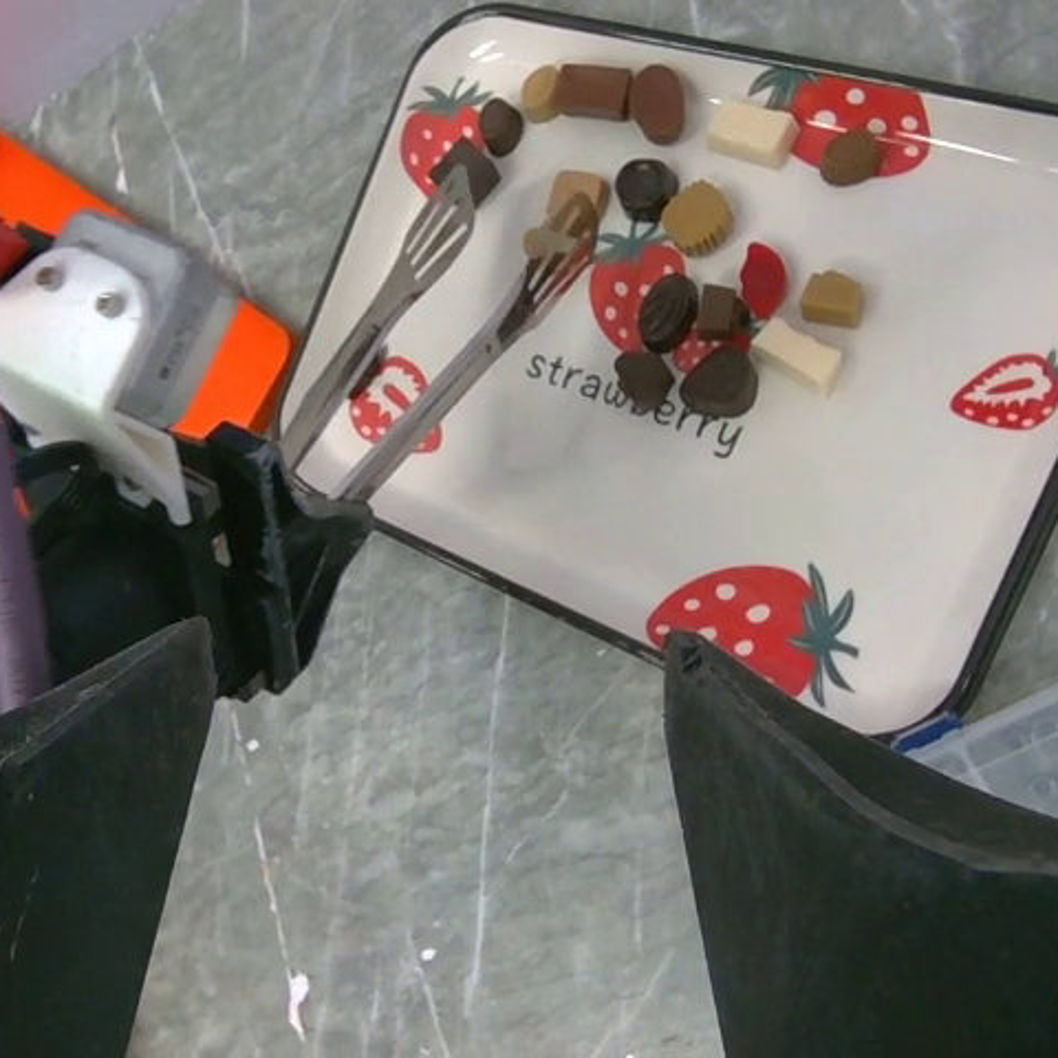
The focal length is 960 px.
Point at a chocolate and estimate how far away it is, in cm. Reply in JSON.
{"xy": [668, 309], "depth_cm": 42.8}
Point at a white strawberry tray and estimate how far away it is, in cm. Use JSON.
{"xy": [926, 508], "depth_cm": 38.9}
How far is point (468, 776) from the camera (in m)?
0.465
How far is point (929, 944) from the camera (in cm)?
6.3
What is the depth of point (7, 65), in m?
0.604
